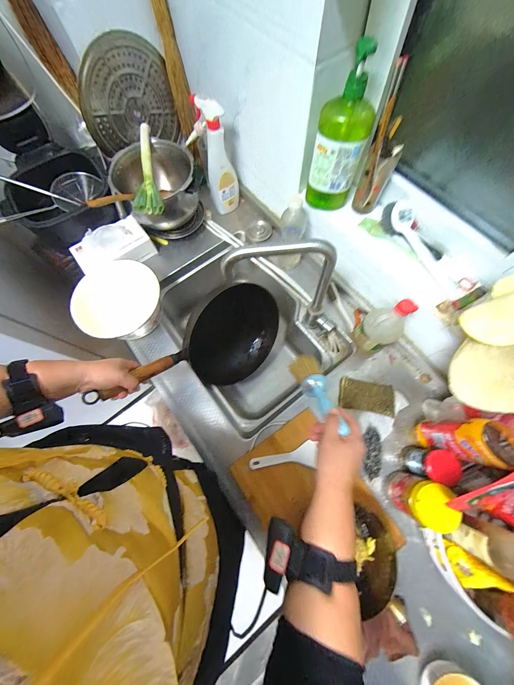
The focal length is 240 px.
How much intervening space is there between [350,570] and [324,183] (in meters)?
0.68

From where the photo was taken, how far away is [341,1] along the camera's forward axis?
34.4 cm

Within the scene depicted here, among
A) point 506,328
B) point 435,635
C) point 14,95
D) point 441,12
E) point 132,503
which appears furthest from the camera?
point 14,95

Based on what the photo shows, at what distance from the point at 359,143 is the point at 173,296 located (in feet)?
2.22

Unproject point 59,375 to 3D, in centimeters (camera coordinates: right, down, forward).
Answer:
(-31.9, 5.3, 39.2)

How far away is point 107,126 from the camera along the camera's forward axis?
2.230 feet

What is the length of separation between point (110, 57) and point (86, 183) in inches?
12.16

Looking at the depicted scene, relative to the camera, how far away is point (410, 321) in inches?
22.76

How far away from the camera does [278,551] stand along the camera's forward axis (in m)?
0.30

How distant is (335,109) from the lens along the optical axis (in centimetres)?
44.9

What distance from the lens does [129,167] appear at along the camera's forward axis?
683mm

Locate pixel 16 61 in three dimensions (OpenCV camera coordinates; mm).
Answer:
(-592, -691, 596)

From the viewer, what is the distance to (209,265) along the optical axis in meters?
0.83

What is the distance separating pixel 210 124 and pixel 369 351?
702 millimetres

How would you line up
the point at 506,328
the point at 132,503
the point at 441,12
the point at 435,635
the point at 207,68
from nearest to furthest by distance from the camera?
the point at 132,503 < the point at 506,328 < the point at 441,12 < the point at 435,635 < the point at 207,68

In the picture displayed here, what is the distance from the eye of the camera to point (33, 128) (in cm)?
67.9

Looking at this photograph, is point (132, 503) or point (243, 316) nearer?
point (132, 503)

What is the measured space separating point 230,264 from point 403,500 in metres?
0.59

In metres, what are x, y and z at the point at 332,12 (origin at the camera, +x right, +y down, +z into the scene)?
(0.110, -0.485, 0.356)

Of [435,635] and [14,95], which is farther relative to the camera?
[14,95]

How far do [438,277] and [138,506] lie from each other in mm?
672

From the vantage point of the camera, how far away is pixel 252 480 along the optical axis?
560mm

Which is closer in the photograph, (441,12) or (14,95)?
(441,12)
